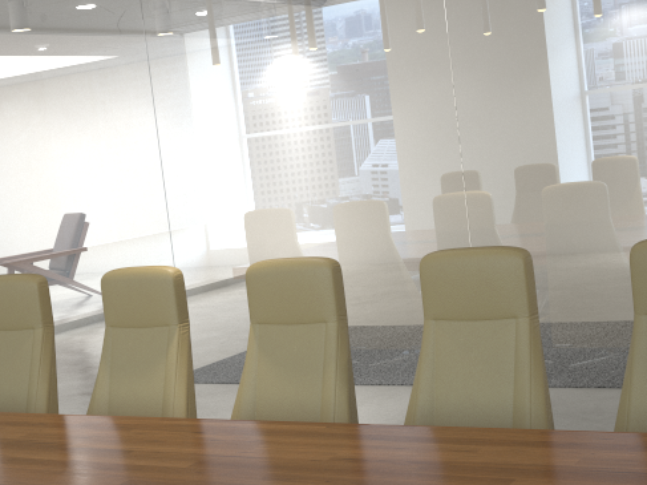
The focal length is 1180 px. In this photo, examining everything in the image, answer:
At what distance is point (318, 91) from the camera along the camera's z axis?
21.6 ft

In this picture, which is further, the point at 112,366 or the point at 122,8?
the point at 122,8

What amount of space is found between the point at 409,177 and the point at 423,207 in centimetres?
18

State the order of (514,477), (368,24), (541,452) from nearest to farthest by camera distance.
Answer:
1. (514,477)
2. (541,452)
3. (368,24)

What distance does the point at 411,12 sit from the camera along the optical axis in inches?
246

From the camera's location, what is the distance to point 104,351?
206 inches

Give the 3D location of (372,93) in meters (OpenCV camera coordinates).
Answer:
(0.27, -0.81, 6.42)

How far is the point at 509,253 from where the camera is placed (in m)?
4.23

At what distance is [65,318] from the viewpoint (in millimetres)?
7814

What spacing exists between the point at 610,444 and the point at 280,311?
1.70m

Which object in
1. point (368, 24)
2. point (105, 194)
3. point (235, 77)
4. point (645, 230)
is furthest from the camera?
point (105, 194)

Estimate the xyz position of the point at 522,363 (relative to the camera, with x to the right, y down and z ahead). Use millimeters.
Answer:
(706, 428, 4197)

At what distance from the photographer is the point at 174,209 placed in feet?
23.7

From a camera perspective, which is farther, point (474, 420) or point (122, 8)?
point (122, 8)

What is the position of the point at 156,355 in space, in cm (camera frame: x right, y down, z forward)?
(-72, 49, 508)

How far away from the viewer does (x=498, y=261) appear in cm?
425

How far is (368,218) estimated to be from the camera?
653cm

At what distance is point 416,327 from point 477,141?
108 cm

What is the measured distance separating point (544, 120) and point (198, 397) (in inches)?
111

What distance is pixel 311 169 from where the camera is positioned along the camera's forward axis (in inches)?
263

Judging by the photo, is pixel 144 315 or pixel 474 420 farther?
pixel 144 315

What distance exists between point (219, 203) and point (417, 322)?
1438 mm

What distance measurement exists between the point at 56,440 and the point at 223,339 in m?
2.93
